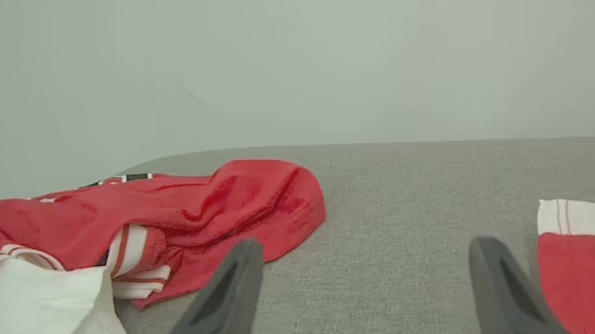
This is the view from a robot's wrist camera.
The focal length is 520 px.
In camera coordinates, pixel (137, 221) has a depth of 0.299 m.
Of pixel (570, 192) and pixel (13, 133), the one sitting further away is pixel (13, 133).
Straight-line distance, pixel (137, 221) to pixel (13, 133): 0.566 m.
